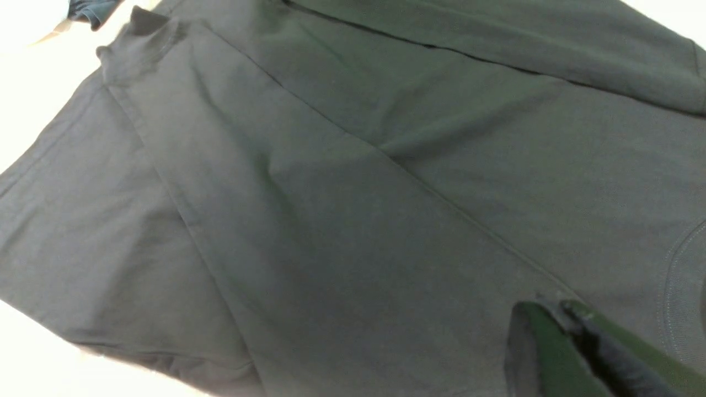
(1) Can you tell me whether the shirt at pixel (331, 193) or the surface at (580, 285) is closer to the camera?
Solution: the surface at (580, 285)
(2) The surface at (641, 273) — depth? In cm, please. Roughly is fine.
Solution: 35 centimetres
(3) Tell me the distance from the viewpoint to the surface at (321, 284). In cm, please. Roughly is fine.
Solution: 38 centimetres
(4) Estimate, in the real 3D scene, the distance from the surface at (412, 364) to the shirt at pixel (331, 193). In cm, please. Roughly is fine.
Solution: 15 centimetres
